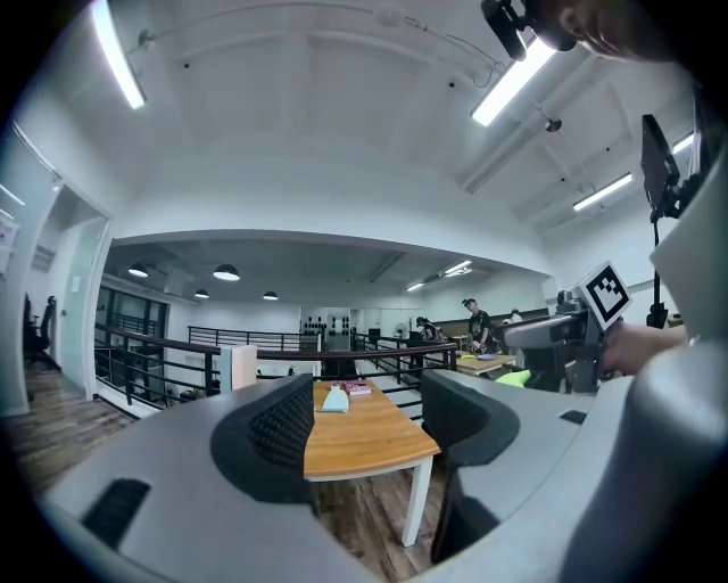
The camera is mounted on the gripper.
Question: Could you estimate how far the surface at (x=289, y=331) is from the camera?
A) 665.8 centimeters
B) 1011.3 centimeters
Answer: A

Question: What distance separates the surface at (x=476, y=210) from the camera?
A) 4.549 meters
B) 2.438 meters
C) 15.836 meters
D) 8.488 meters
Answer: B

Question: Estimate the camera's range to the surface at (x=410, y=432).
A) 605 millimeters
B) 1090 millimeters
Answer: A

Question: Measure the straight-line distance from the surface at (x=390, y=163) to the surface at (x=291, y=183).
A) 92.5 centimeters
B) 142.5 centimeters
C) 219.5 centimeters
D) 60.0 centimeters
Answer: B

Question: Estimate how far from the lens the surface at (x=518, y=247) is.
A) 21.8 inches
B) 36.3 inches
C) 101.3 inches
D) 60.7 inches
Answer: C

